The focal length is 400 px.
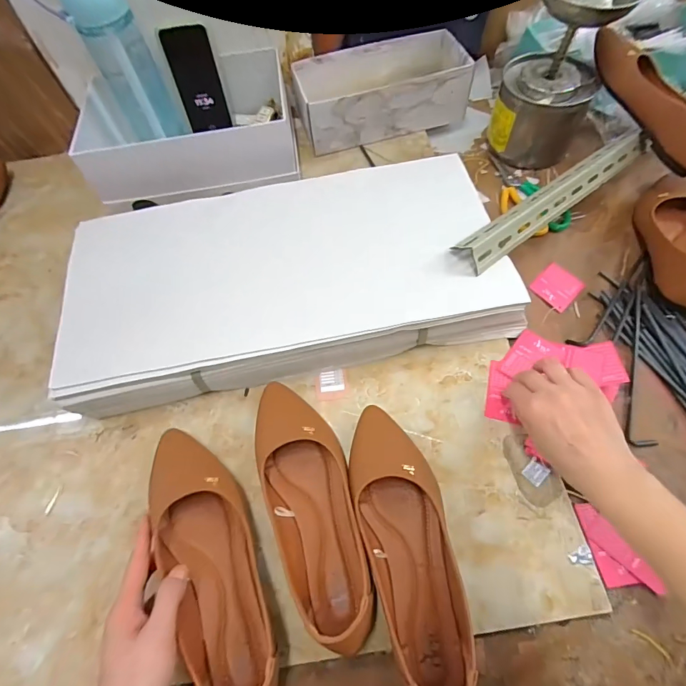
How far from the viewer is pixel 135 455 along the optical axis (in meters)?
0.456

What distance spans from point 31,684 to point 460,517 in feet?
1.409

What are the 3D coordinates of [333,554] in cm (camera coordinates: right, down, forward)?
(-0.9, 20.7, 39.1)

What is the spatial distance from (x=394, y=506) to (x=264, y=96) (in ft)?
2.246

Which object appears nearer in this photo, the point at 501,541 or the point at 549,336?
the point at 501,541

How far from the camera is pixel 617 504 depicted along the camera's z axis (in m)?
0.331

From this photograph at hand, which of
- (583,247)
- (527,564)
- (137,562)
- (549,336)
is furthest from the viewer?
(583,247)

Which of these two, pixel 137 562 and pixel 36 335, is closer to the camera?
pixel 137 562

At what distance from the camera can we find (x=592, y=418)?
35.3 centimetres

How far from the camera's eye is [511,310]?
463mm

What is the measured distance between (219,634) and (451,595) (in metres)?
0.212

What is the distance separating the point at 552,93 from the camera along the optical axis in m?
0.584

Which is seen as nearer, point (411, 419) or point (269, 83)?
point (411, 419)

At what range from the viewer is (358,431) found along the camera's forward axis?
1.411ft

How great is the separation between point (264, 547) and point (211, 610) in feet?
0.224

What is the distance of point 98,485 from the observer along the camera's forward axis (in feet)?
1.454

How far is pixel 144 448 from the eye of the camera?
45.3 cm

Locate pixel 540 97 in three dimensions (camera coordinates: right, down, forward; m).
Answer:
(0.290, -0.360, 0.586)

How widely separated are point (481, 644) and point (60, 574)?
0.414m

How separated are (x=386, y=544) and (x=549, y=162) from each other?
0.638 meters

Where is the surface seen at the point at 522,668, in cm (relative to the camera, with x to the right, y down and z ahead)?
(15.8, 28.7, 35.2)

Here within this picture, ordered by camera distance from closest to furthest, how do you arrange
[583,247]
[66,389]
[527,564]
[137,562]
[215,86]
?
[137,562] < [527,564] < [66,389] < [583,247] < [215,86]

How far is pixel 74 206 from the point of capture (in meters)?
0.652
